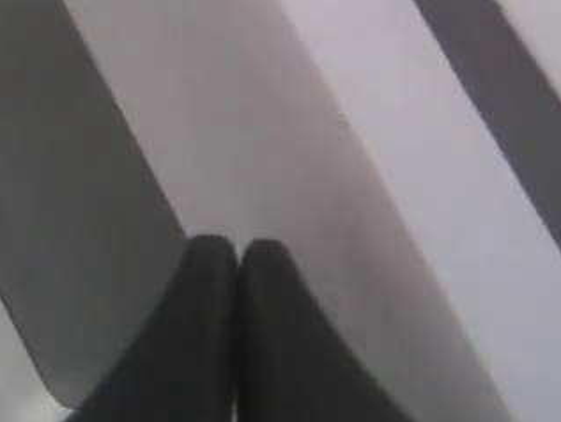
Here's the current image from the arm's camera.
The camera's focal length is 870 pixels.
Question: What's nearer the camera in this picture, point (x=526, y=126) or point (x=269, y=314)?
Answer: point (x=269, y=314)

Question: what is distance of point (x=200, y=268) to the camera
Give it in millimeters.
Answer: 106

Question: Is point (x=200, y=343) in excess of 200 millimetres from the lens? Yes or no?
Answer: no

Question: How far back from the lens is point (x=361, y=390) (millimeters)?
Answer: 84

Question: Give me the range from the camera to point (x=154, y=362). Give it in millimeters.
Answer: 86

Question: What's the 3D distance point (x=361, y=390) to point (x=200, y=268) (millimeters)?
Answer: 29

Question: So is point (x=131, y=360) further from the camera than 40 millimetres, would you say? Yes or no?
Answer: yes

